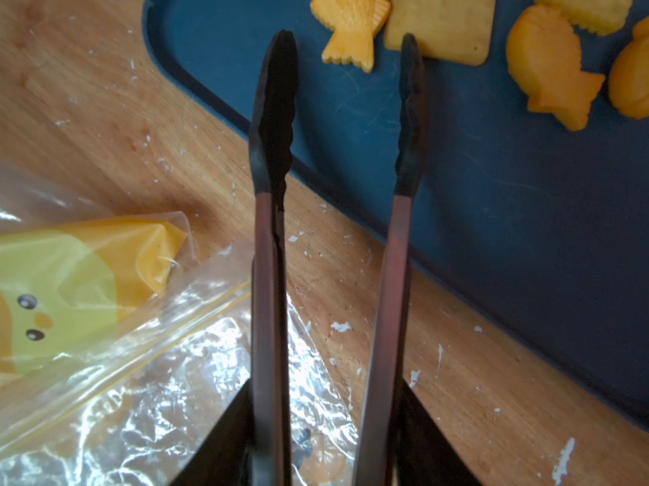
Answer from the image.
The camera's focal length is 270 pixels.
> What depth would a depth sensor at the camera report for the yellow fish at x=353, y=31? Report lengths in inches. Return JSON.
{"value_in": 5.7}
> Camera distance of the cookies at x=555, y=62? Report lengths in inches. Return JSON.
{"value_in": 5.5}
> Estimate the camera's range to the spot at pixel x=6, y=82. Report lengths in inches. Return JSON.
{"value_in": 6.3}
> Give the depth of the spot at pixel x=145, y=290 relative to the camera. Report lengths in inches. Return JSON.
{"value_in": 5.6}
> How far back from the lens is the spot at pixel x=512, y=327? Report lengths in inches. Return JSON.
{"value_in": 6.3}
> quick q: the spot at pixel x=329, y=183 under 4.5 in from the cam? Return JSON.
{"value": false}
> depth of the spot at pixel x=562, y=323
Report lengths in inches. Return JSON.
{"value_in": 6.3}
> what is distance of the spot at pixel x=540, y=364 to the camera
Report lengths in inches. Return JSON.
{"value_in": 6.5}
